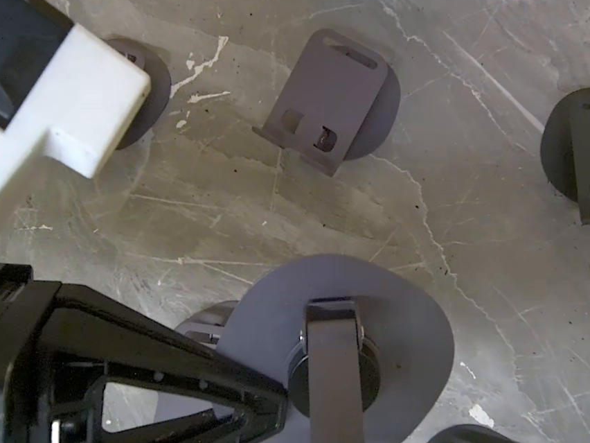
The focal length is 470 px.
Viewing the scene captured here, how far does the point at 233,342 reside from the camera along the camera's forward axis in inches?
6.11

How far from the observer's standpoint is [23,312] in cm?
12.9

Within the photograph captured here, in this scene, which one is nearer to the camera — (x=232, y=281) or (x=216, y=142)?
(x=232, y=281)

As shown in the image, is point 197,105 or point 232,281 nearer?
point 232,281

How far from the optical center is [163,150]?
1.153 feet

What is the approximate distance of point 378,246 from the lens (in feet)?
1.000

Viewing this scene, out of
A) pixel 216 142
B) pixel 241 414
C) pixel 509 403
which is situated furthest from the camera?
pixel 216 142

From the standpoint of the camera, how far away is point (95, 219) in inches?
13.53

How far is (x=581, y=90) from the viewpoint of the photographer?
0.313m

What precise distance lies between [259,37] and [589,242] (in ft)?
0.886

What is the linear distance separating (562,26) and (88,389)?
36.6 cm

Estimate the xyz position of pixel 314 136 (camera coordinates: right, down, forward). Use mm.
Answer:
(15, -53, 320)

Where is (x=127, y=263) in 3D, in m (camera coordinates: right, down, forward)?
(-0.112, 0.028, 0.330)

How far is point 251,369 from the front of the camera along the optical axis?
0.158 m

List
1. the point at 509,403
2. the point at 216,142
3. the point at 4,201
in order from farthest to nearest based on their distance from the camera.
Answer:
the point at 216,142 > the point at 509,403 > the point at 4,201

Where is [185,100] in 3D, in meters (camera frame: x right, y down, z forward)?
(-0.078, -0.082, 0.361)

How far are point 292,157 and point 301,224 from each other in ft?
0.155

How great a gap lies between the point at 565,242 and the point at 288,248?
180 millimetres

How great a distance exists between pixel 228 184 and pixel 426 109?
0.148m

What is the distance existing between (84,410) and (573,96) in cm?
33.6

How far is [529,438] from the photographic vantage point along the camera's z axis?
0.837 ft

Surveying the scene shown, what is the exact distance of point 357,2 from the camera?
363mm

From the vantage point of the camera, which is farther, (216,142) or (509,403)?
(216,142)
